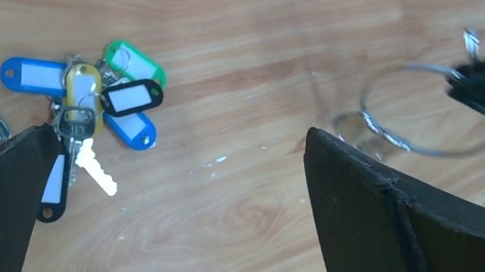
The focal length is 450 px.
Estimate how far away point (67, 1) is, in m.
0.30
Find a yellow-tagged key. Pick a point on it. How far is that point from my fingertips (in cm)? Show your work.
Where the fingertips would meet: at (175, 136), depth ≈ 14.9 cm
Yellow-tagged key: at (82, 75), depth ≈ 28.5 cm
Ahead = object depth − fingertip depth = 28.5 − 14.9 = 13.6 cm
Right of the fingertips ≈ -6.1 cm
Down from the fingertips ≈ -2.3 cm
Distance = √(ahead² + right² + down²) = √(13.6² + (-6.1)² + (-2.3)²) = 15.1 cm
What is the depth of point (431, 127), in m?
0.42
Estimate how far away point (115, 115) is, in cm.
28.5
